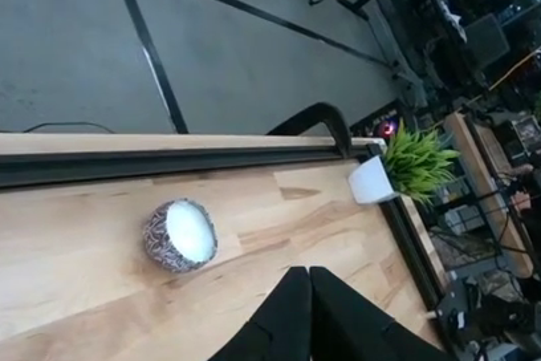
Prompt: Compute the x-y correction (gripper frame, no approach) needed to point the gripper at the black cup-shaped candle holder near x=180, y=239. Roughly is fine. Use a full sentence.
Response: To center the black cup-shaped candle holder near x=180, y=239 on the tool axis, the gripper moves 9 centimeters to the left and 9 centimeters down.

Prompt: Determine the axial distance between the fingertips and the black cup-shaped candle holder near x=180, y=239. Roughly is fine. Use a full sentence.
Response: To be level with the black cup-shaped candle holder, the gripper must still advance 23 centimeters.

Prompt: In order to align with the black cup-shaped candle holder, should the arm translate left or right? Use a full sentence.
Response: Relative to my fingers, the black cup-shaped candle holder is on my left.

